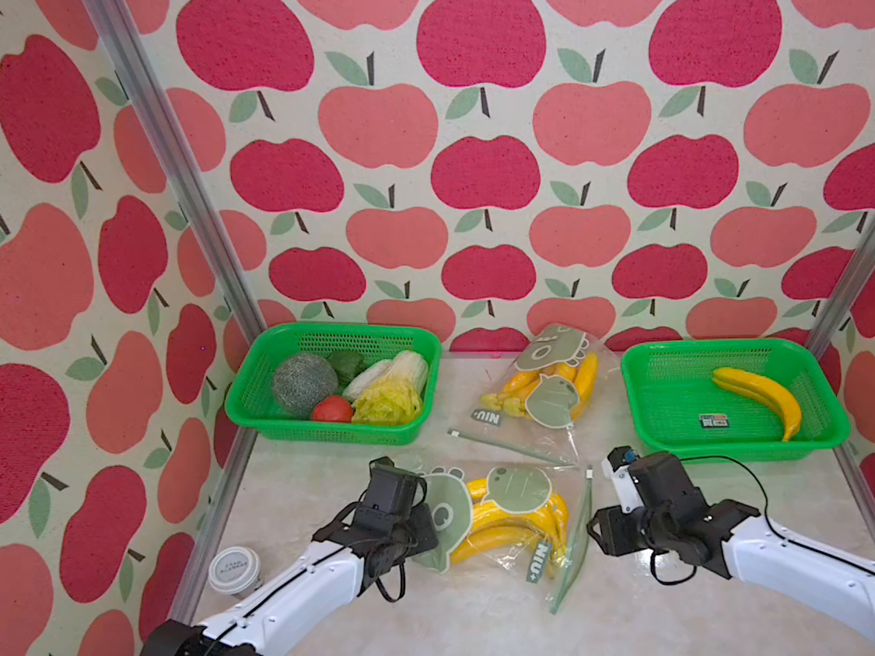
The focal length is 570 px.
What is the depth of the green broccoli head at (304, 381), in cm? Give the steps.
Edge pixels: (281, 403), (326, 359)
Physical size: about 11.4 cm
Size in pixels = sqrt((326 - 281)^2 + (403 - 359)^2) = 63 px
Distance = focal length * physical size / size in pixels = 570 * 11.4 / 63 = 103.1 cm
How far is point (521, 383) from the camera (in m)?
1.11
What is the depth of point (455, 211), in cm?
102.7
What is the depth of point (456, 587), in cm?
90.9
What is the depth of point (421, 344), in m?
1.14
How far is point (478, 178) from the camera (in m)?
0.98
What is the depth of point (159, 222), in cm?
90.3
